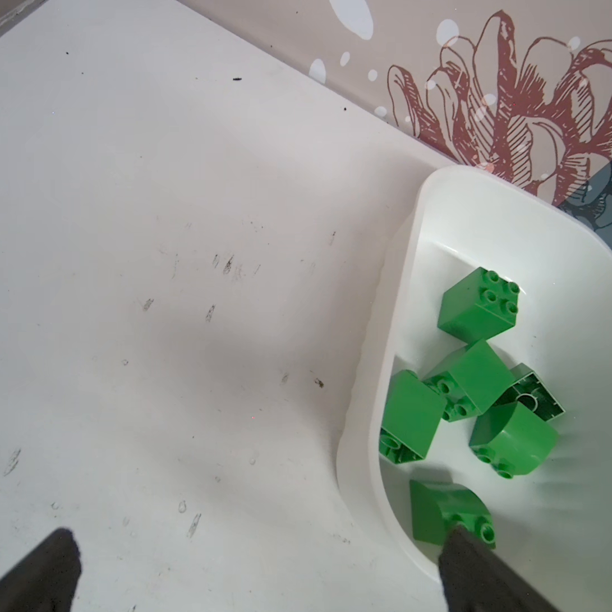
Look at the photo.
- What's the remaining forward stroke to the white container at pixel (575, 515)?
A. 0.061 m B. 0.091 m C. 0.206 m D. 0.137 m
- B
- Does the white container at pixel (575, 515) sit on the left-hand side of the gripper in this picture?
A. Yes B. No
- B
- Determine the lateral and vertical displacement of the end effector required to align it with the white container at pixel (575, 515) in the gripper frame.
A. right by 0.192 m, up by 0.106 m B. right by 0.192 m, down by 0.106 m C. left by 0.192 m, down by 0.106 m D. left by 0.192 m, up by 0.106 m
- B
